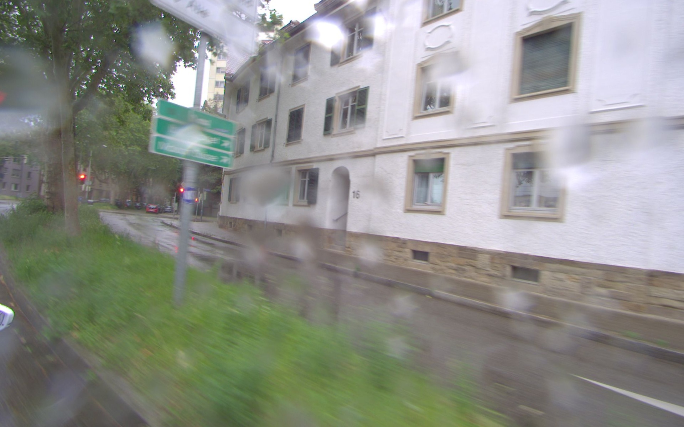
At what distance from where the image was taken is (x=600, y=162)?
25.8 ft

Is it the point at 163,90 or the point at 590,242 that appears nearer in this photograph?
the point at 163,90

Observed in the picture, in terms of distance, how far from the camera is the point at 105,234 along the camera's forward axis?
917cm

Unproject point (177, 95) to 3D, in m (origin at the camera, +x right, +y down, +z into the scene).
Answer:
(-1.90, -1.40, 4.03)

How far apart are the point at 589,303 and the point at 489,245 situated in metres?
2.62

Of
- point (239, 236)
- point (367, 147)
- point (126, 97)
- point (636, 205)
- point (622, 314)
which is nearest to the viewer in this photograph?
point (126, 97)

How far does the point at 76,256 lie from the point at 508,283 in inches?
367

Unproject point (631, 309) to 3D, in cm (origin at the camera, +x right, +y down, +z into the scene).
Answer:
(591, 171, 723)

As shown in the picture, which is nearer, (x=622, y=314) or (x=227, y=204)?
(x=622, y=314)

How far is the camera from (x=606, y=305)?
7.42 meters

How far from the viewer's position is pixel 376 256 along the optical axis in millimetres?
12340

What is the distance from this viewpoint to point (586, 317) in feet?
20.3

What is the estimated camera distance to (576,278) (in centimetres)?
798

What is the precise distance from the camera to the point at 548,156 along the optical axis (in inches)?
343

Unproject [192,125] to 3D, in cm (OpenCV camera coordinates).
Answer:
(-179, -112, 418)

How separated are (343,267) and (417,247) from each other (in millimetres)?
2611

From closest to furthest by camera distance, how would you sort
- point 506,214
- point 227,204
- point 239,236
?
point 506,214 → point 239,236 → point 227,204

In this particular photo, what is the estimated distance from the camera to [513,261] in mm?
8961

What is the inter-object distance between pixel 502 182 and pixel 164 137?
8.25 metres

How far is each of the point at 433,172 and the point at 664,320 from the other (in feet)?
21.2

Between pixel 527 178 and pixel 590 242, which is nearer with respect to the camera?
pixel 590 242

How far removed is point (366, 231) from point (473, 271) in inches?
175

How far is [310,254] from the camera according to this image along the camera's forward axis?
12.4m
